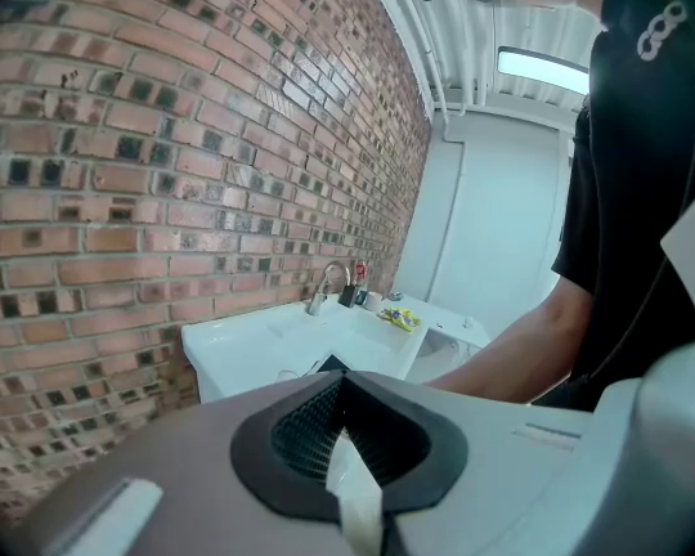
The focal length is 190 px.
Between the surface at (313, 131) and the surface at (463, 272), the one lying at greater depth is the surface at (463, 272).
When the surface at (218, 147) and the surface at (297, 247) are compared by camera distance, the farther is the surface at (297, 247).
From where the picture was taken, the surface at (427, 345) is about 140 centimetres away.
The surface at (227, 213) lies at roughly 44 centimetres from the camera.
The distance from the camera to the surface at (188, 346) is 40 centimetres.
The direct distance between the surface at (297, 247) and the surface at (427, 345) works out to 124 centimetres.
